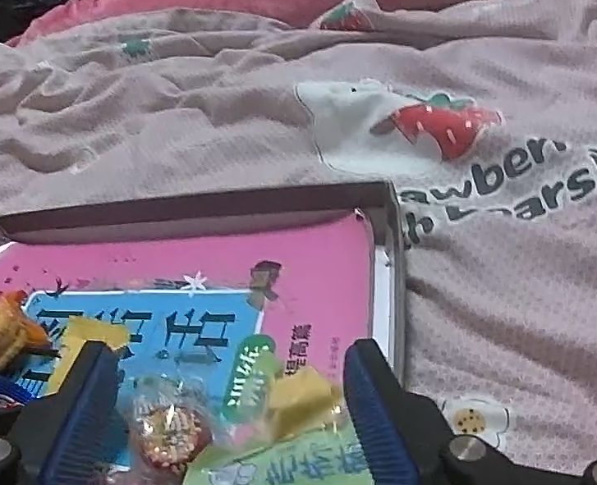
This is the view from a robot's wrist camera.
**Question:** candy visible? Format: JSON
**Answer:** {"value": true}

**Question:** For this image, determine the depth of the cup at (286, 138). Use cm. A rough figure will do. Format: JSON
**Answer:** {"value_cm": null}

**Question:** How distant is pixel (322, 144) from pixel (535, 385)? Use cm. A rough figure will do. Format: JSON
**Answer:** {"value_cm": 24}

